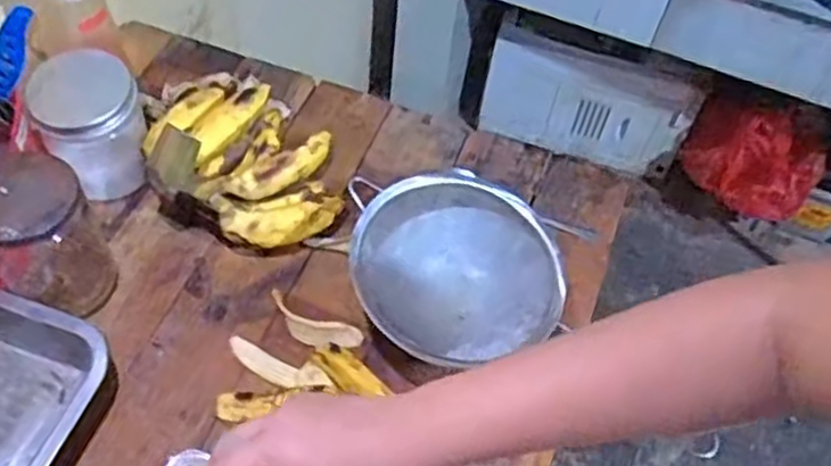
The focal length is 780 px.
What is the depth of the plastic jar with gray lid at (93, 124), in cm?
70.1
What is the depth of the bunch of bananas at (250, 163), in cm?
71.9
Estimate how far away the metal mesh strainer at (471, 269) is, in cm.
65.5
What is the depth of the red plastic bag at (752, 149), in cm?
161.1
